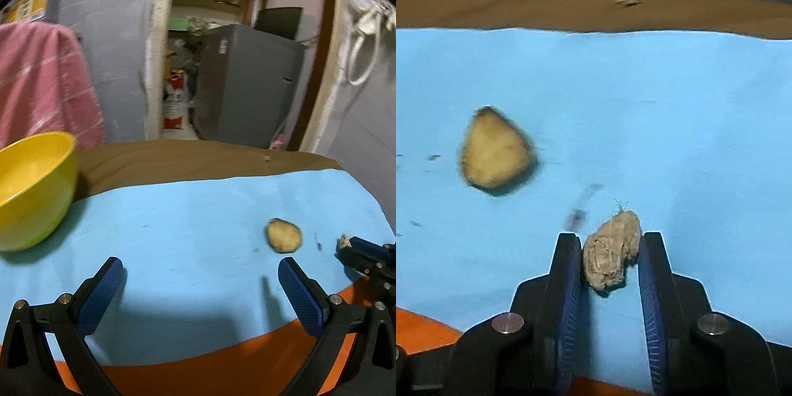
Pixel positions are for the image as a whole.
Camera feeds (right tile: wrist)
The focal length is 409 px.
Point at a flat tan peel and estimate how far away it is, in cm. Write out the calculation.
Location: (497, 157)
Endpoints: (481, 190), (513, 123)
Size in the image = √((513 − 481)² + (190 − 123)²) = 74 px
Real size ≈ 2.9 cm
Depth = focal length × real size ÷ size in the image = 409 × 2.9 ÷ 74 = 16.0 cm
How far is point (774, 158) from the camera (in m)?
0.13
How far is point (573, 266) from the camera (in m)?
0.10
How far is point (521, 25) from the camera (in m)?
0.21
